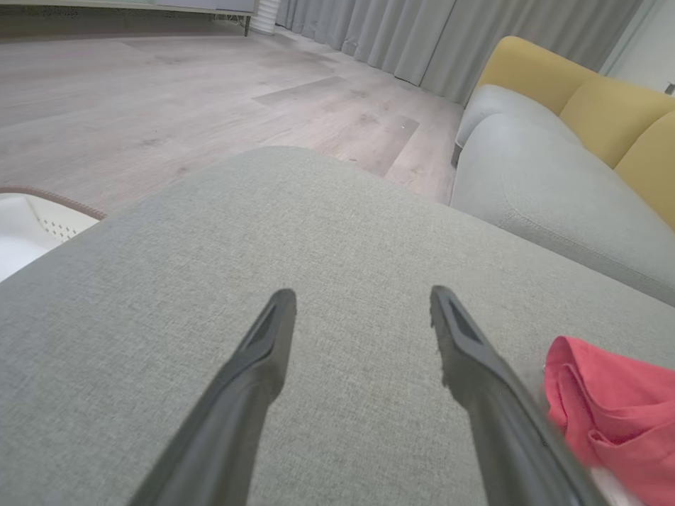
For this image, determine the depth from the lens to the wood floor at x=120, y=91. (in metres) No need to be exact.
1.32 metres

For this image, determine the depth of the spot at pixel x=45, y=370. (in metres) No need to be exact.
0.18 metres

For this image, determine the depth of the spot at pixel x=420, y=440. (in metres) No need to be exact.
0.19 metres

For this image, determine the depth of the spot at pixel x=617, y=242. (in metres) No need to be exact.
0.63 metres

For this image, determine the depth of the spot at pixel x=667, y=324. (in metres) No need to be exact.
0.36 metres

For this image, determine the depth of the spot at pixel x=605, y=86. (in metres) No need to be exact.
1.86 metres

